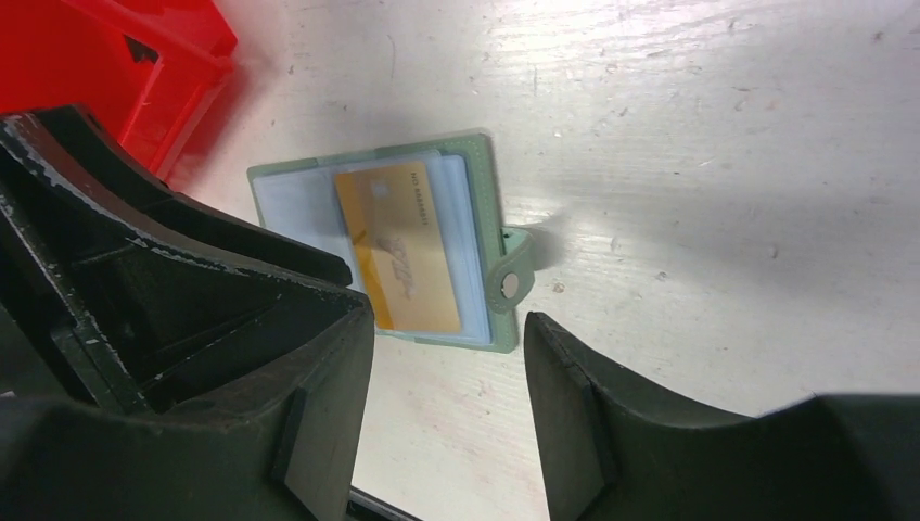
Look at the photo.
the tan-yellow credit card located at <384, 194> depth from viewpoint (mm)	226
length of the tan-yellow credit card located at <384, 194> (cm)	8.5
